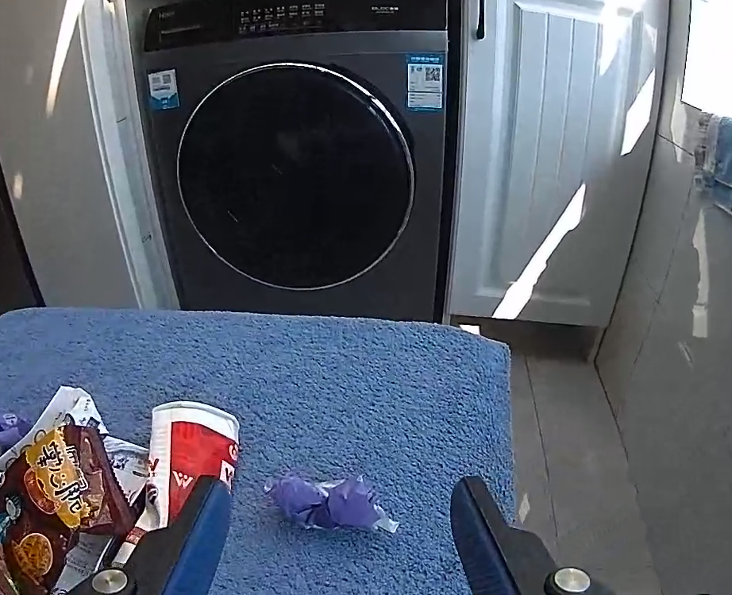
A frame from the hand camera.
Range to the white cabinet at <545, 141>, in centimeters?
87.4 centimeters
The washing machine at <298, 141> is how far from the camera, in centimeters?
88.2 centimeters
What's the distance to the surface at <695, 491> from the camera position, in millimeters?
611 millimeters
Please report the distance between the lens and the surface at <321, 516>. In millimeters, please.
268 millimeters
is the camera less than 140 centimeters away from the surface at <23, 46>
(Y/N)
Y
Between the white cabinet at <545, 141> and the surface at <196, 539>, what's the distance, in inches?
37.3 inches
